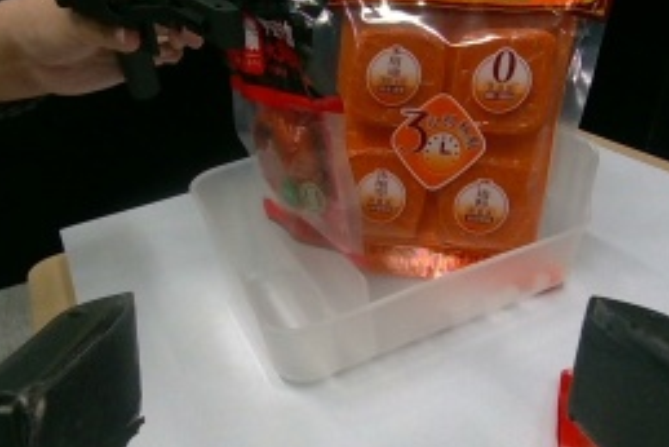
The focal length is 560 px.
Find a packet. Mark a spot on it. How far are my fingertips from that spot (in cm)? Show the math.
Where the fingertips would meet: at (342, 334), depth ≈ 11.2 cm
Packet: at (411, 89), depth ≈ 36.6 cm
Forward = object depth - fingertip depth = 36.6 - 11.2 = 25.4 cm
Right of the fingertips ≈ 6.5 cm
Down from the fingertips ≈ -14.5 cm
Distance = √(forward² + right² + down²) = √(25.4² + 6.5² + (-14.5)²) = 30.0 cm
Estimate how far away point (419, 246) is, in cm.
40.1
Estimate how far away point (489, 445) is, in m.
0.29
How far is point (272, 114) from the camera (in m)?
0.31
